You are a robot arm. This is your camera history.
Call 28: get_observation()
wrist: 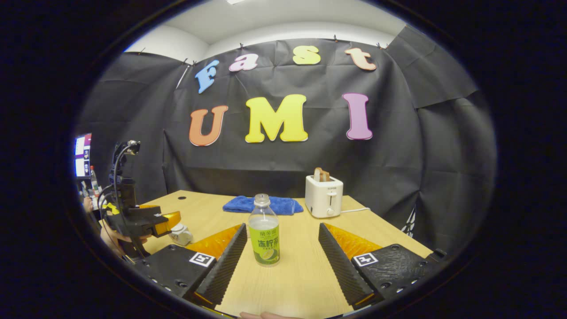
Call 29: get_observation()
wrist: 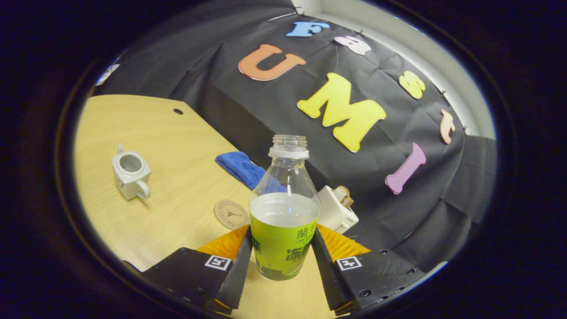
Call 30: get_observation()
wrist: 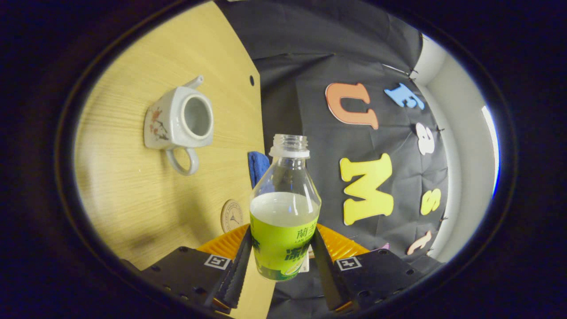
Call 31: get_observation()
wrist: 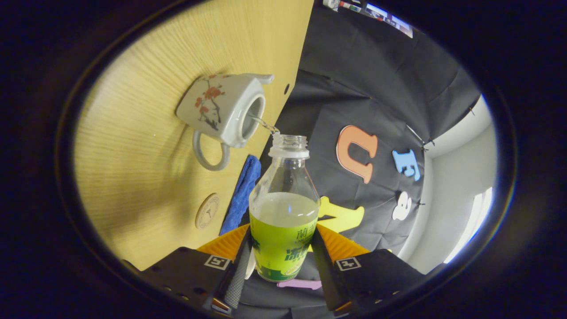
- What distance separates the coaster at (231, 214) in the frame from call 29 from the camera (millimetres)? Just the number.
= 290
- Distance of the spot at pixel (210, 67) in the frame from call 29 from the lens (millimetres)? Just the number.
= 586
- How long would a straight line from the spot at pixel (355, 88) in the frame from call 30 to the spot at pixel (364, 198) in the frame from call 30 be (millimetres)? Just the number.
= 683
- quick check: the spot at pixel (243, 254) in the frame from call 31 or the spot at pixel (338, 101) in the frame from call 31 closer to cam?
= spot at pixel (243, 254) in the frame from call 31
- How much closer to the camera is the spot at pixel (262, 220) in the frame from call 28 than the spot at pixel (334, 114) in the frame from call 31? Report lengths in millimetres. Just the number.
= 492
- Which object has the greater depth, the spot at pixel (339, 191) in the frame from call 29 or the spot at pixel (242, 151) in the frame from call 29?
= spot at pixel (242, 151) in the frame from call 29
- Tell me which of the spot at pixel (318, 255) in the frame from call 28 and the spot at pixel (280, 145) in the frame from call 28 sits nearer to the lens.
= spot at pixel (318, 255) in the frame from call 28
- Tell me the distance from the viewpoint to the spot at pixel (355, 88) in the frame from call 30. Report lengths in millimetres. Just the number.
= 646
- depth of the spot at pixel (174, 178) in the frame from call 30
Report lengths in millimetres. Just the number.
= 149
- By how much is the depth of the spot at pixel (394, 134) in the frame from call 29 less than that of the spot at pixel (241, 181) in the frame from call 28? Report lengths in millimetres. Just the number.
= 258
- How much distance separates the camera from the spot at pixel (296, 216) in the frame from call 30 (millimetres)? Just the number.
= 90
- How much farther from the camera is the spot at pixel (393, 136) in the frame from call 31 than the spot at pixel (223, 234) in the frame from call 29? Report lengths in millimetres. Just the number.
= 577
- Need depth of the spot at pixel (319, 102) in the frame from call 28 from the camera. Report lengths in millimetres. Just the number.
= 681
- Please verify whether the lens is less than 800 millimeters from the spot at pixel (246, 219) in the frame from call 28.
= yep
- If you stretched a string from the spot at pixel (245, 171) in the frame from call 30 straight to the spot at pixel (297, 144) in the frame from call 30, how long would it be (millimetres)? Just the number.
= 311
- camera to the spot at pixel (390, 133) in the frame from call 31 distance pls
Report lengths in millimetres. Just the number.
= 797
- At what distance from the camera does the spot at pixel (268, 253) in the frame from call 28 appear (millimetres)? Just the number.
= 228
